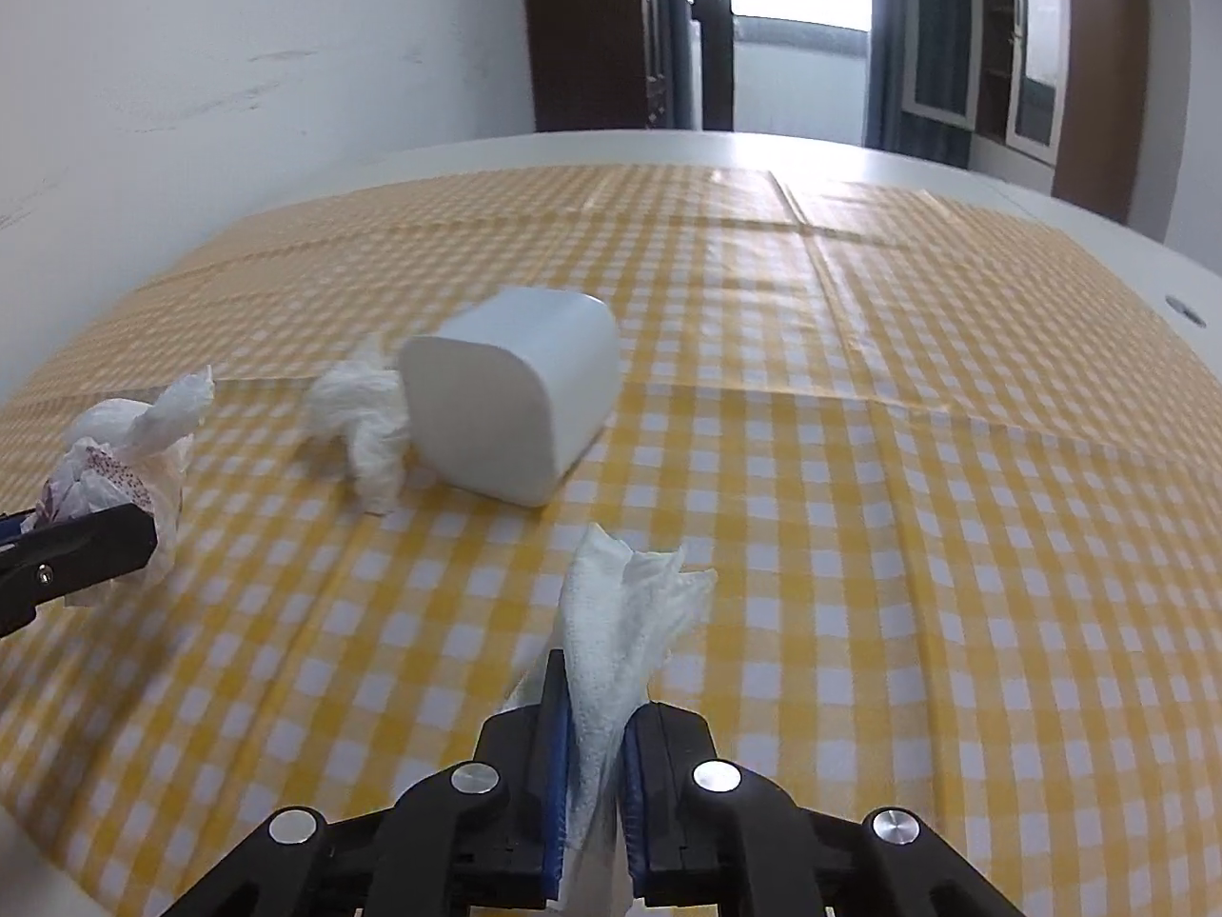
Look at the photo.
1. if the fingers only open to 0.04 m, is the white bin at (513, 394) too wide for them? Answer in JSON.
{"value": true}
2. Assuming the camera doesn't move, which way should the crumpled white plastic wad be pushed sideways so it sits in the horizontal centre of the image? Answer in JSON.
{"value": "right"}
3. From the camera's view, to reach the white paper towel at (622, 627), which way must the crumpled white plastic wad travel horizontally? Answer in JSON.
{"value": "right"}
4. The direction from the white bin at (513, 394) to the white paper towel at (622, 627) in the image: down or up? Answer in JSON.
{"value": "down"}
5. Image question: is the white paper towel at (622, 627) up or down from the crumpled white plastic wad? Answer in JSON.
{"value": "down"}
